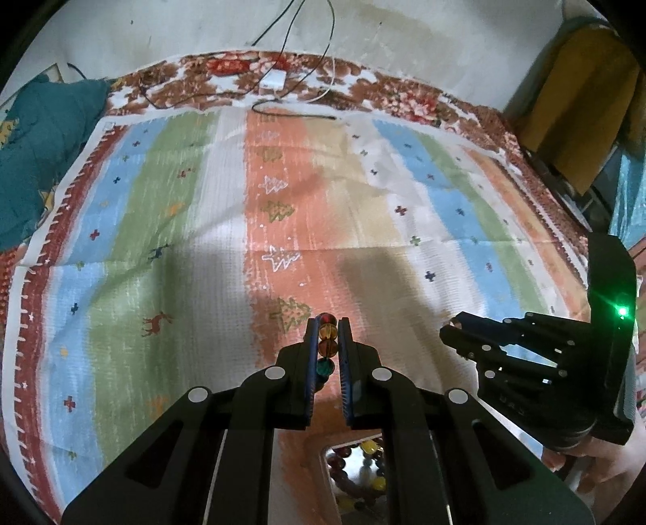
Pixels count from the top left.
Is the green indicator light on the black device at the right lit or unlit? It is lit.
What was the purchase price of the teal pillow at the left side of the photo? The photo cannot tell.
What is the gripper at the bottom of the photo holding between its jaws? A string of beads.
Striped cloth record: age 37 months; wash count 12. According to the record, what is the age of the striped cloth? The striped cloth is recorded as being 37 months old.
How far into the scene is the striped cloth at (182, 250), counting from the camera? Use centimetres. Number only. 24.0
